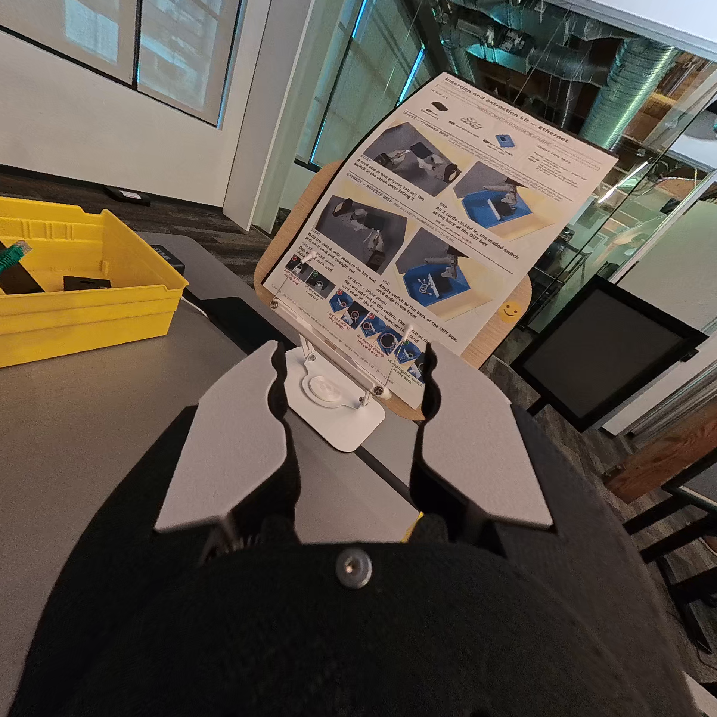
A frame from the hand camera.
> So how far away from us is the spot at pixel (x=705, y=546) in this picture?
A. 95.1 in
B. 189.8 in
A.
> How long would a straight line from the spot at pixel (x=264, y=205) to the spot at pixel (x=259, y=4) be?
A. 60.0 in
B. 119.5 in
A.
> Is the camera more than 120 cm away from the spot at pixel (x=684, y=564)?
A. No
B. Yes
B.
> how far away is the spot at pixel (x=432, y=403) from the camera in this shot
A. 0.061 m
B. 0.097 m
B.
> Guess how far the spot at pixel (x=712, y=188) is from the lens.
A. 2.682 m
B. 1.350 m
A.
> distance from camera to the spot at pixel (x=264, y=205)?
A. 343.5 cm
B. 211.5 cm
A.
